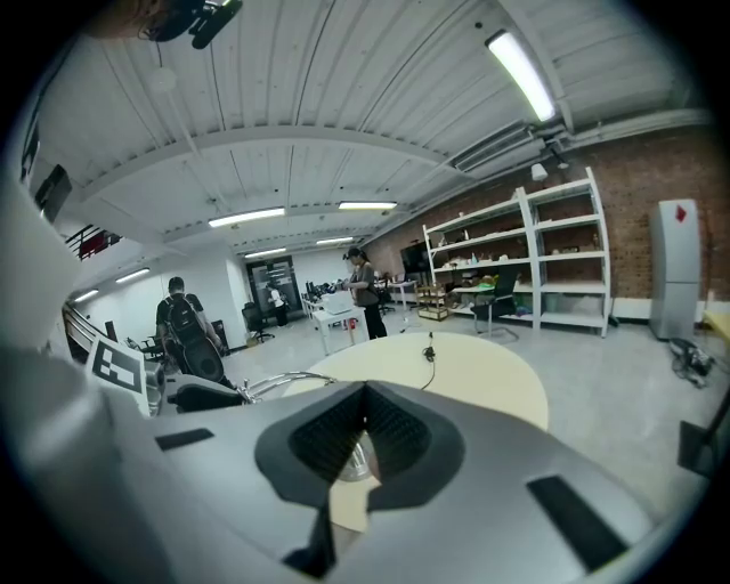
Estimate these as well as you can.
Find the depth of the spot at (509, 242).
2.34 meters

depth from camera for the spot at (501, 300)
1.89 meters

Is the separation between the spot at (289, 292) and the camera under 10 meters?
yes

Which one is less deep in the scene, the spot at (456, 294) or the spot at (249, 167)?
the spot at (249, 167)

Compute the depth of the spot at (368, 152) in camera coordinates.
1.94 meters

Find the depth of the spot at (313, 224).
4.14 meters

